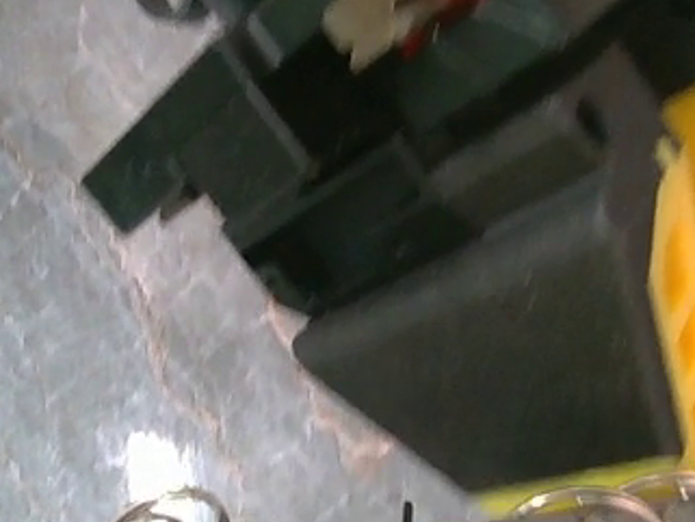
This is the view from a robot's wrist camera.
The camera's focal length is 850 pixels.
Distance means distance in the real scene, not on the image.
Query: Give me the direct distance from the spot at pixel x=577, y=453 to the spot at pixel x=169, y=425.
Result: 183 millimeters
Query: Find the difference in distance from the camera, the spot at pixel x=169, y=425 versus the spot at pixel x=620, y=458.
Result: 163 millimeters
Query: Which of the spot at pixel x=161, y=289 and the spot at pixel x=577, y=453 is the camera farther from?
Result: The spot at pixel x=161, y=289
